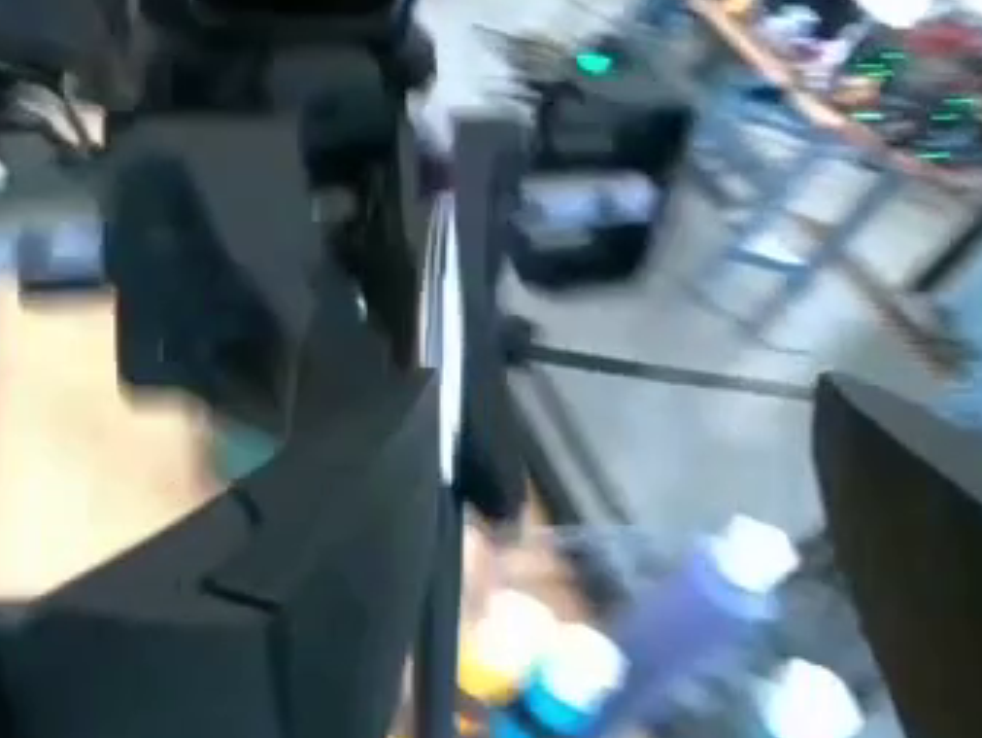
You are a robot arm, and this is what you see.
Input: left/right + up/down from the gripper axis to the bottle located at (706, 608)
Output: Right by 6.2 centimeters / down by 25.5 centimeters
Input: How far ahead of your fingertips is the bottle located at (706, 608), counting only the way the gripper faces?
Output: About 25.6 centimeters
